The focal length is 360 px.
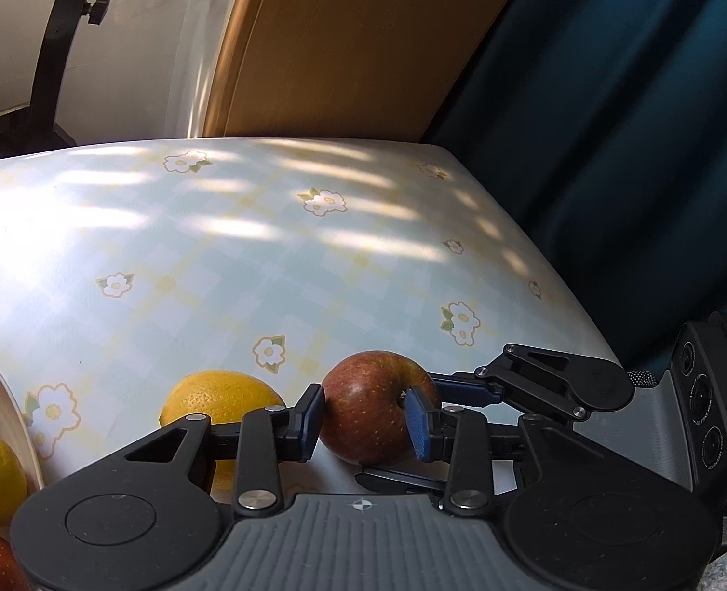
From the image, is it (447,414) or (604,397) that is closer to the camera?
(447,414)

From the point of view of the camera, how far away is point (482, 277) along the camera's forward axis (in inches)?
13.84

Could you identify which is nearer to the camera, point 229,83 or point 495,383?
point 495,383

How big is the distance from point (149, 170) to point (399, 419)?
0.942ft

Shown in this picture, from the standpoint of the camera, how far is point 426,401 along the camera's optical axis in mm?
122

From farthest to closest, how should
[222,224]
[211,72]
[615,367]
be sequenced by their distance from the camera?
1. [211,72]
2. [222,224]
3. [615,367]

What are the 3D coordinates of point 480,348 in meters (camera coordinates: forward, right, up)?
(0.289, 0.099, -0.044)

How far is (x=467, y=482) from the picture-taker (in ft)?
0.204

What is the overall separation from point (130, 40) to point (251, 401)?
960 millimetres

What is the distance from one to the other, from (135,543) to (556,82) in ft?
1.932

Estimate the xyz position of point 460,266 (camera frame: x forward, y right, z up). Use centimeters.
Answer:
(34.6, 9.6, 2.9)

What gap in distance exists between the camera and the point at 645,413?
0.458ft

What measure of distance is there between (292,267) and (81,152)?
0.247m

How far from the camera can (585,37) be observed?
32.9cm

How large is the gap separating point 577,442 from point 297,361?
173 millimetres

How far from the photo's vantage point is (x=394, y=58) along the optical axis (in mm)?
379

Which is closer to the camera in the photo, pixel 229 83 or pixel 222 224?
pixel 222 224

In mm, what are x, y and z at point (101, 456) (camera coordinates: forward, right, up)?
(134, -135, -81)

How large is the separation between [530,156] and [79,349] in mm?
577

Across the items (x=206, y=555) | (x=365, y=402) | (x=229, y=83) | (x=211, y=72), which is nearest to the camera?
(x=206, y=555)

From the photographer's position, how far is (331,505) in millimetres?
56

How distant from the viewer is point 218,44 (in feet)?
1.197

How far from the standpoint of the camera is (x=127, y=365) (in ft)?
0.553
